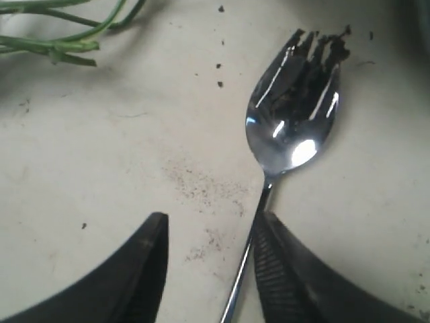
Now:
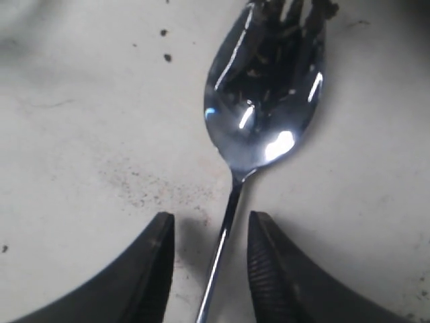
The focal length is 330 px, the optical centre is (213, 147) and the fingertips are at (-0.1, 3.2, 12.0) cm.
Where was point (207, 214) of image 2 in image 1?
[243, 207]
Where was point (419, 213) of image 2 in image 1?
[417, 217]
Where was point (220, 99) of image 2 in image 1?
[260, 114]
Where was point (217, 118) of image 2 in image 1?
[256, 129]
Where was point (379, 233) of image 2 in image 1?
[383, 232]
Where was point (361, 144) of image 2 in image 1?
[369, 156]
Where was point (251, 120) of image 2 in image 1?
[282, 132]
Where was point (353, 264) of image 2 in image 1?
[361, 258]
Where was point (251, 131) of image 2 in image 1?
[281, 141]
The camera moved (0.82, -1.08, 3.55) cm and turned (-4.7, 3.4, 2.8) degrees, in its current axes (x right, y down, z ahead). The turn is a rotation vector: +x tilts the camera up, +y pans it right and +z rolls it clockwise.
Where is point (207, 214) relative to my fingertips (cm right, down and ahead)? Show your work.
Match in image 1: (243, 207)
Lens distortion: small
With the camera's turn undone = (243, 207) rotated by (4.7, -3.4, -2.8) degrees = (225, 178)
Parallax in y = 178 - 214 = -36 px
Pixels from centre = 178 - 147 = 31 px
Depth = (focal length * move down - pixels from centre * move ahead) / parallax = (330 * (-1.08) - 31 * 3.55) / (-36) = (-356.4 - 110.05) / (-36) = -466.45 / (-36) = 13.0 cm
Right of the camera = (x - centre x) * depth / focal length = (207 - 213) * 13.0 / 330 = -0.2 cm
Down from the camera = (y - centre y) * depth / focal length = (214 - 147) * 13.0 / 330 = 2.6 cm
From the fingertips = (right, down, depth) - fingertips = (-0.2, 2.6, 13.0) - (-0.1, 3.2, 12.0) = (-0.1, -0.6, 1.0) cm
Would the fingertips close on that exact spot? maybe
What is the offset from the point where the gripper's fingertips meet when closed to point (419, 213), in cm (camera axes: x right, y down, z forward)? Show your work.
Match in image 1: (417, 217)
Lens distortion: small
With the camera's turn undone = (417, 217) rotated by (4.7, -3.4, -2.8) degrees = (391, 178)
Parallax in y = 178 - 213 = -35 px
Pixels from centre = 178 - 147 = 31 px
Depth = (focal length * move down - pixels from centre * move ahead) / parallax = (330 * (-1.08) - 31 * 3.55) / (-35) = (-356.4 - 110.05) / (-35) = -466.45 / (-35) = 13.3 cm
Right of the camera = (x - centre x) * depth / focal length = (419 - 213) * 13.3 / 330 = 8.3 cm
Down from the camera = (y - centre y) * depth / focal length = (213 - 147) * 13.3 / 330 = 2.7 cm
From the fingertips = (right, down, depth) - fingertips = (8.3, 2.7, 13.3) - (-0.1, 3.2, 12.0) = (8.4, -0.5, 1.3) cm
Would the fingertips close on that exact spot? no
